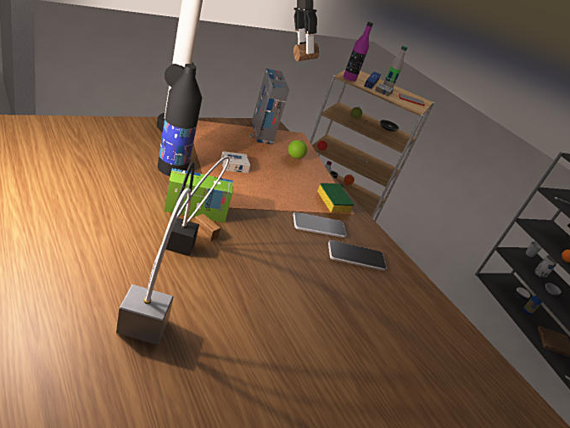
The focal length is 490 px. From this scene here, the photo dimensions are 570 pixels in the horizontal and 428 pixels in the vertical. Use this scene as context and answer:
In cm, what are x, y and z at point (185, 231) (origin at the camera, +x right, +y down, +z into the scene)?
(-22.7, 3.9, 110.3)

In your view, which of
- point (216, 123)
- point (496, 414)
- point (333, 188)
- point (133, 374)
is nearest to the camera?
point (133, 374)

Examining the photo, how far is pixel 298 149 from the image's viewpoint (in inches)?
63.86

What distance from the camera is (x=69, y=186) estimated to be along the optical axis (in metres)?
1.210

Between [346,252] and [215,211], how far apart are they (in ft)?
1.197

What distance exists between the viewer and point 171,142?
1.310 metres

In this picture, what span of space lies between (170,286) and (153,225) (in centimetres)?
20.6

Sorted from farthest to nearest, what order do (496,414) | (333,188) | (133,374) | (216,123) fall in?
(216,123), (333,188), (496,414), (133,374)

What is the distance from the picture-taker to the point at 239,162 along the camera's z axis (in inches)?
58.16

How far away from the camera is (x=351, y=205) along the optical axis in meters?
1.465

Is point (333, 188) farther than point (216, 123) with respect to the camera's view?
No

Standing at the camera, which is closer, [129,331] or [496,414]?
[129,331]

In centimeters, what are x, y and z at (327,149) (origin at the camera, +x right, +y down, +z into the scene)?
(25.4, -38.2, 291.4)

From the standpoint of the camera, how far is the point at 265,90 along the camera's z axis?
5.394 ft

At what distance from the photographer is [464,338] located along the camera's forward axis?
3.865 ft

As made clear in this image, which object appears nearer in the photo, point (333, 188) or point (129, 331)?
point (129, 331)

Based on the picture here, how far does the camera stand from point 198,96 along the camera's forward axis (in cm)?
126.5

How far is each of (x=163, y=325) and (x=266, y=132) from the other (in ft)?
3.023

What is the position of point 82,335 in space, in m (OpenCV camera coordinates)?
(-0.372, 0.222, 0.884)

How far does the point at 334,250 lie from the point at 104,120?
2.724ft

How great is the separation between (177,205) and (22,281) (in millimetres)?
381

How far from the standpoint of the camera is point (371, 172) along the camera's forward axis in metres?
2.834

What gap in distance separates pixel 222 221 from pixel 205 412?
21.25 inches
